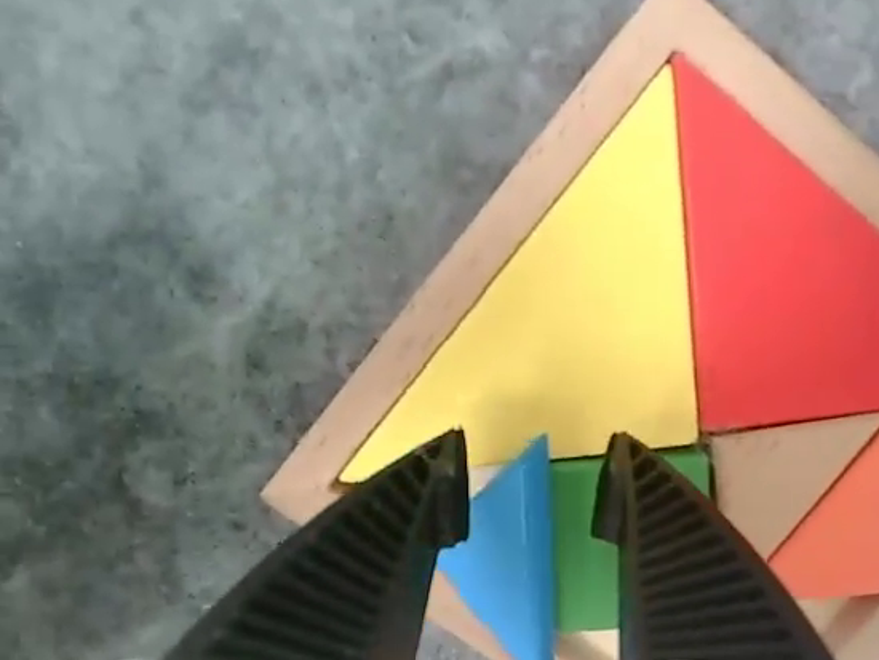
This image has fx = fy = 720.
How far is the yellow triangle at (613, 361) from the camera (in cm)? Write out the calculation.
Actual size: about 4.7 cm
Endpoints: (501, 271), (697, 428)
Apparent size = sqrt((697 - 501)^2 + (428 - 271)^2) = 251 px
Depth = focal length * actual size / apparent size = 720 * 4.7 / 251 = 13.5 cm
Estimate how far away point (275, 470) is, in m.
0.144
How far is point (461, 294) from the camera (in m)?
0.134
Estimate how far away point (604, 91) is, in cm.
12.9
